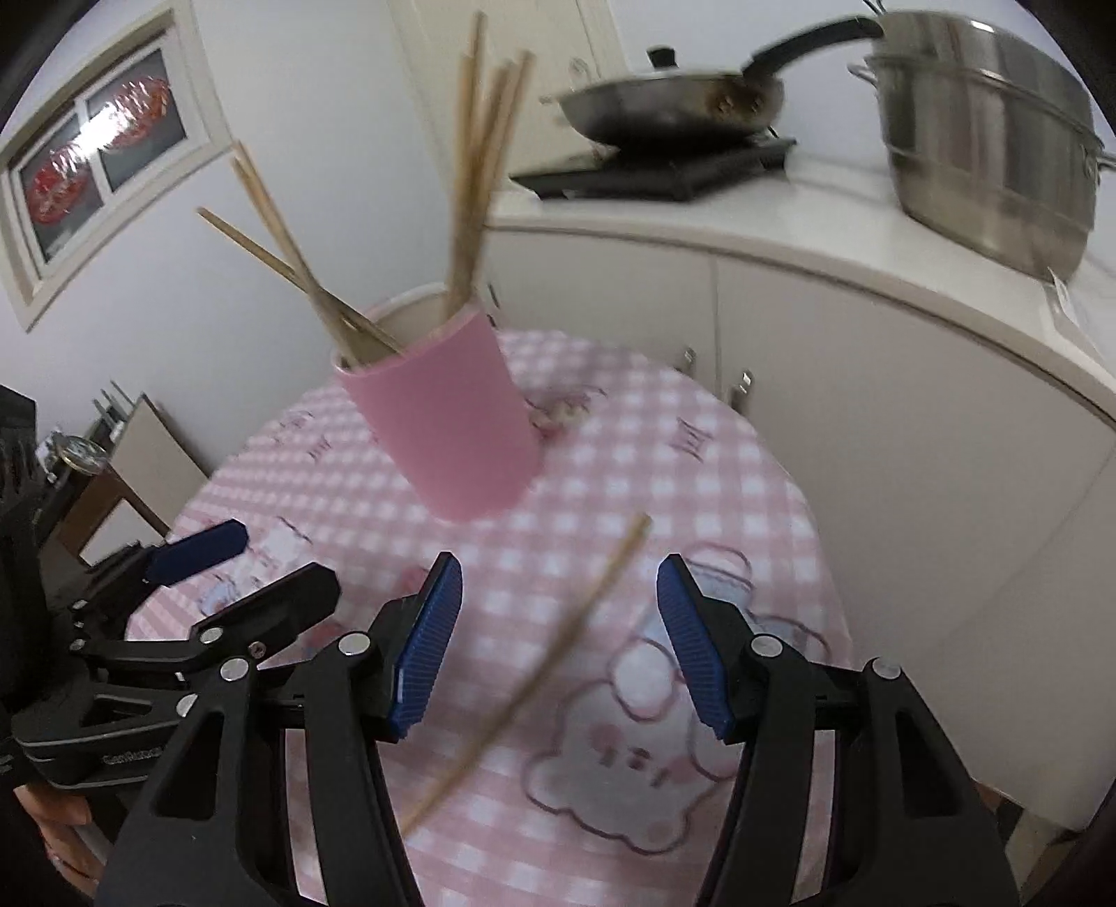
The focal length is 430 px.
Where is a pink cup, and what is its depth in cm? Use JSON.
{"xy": [443, 407], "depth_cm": 18.5}
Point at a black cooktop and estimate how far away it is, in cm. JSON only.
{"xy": [621, 174], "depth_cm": 38.4}
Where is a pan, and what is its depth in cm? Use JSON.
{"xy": [664, 108], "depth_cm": 35.0}
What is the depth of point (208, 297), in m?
1.051
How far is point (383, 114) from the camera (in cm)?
111.9
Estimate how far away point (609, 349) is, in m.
0.322
